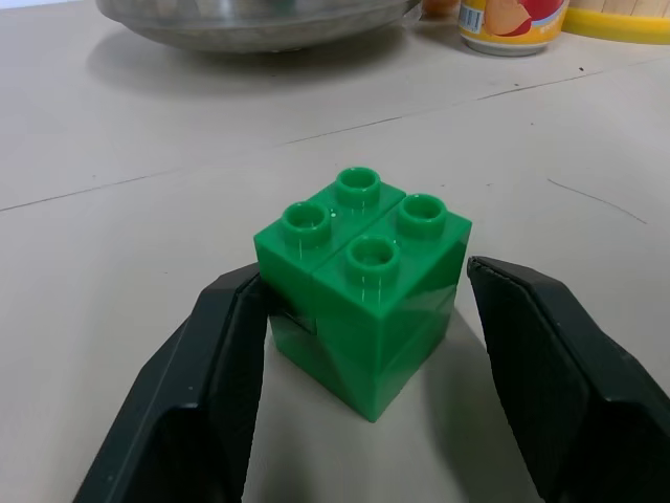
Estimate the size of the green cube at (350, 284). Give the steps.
Real size ≈ 5.2 cm
Endpoints: (291, 359), (422, 194)
Size in the image = √((422 - 291)² + (359 - 194)²) = 211 px
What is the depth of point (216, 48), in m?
0.212
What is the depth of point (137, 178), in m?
0.175
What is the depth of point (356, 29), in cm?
22.3
